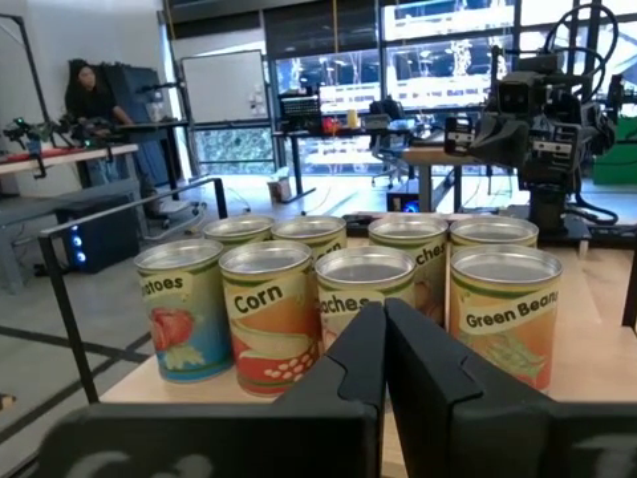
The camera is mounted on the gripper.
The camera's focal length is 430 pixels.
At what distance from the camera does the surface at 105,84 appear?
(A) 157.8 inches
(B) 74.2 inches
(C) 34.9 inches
(A)

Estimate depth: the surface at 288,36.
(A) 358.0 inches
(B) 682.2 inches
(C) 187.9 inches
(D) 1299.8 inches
(C)

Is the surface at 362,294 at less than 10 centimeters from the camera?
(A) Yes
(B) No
(B)

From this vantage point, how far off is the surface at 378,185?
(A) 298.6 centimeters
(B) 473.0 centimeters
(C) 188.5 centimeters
(B)

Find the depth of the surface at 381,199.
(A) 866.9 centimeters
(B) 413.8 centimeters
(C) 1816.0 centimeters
(B)

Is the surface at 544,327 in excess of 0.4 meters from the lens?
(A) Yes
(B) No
(B)

